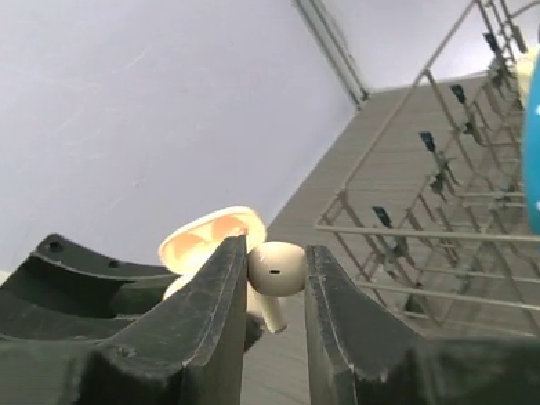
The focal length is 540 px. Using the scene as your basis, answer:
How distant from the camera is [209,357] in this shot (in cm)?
7.6

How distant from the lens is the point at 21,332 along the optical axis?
22.8 centimetres

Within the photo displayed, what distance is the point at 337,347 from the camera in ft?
0.26

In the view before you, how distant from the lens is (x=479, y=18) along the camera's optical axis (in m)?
0.75

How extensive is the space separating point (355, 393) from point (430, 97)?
2.697ft

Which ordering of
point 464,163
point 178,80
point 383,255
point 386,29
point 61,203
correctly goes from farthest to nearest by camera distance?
point 386,29, point 178,80, point 61,203, point 464,163, point 383,255

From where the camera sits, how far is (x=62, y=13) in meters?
0.68

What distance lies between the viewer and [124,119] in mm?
739

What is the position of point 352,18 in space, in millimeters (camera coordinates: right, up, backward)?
(139, 308, -899)

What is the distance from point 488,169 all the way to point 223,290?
576 mm

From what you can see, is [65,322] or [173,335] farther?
[65,322]

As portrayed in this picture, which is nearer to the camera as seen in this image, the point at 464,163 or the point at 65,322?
the point at 65,322

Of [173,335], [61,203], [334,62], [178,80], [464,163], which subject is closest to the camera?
[173,335]

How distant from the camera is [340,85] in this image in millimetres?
989

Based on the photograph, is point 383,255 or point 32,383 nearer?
point 32,383

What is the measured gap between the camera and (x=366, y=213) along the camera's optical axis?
69.2cm

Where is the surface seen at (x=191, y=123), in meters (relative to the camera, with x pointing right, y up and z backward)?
(-0.116, 0.117, -0.803)

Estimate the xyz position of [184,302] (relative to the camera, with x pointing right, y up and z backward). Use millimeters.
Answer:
(-16, -19, -102)

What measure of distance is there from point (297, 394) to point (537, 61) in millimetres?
378

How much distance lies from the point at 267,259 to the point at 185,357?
2.71 inches

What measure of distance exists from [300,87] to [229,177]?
0.21 meters

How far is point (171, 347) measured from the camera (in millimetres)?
79

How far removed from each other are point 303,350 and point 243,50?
489mm
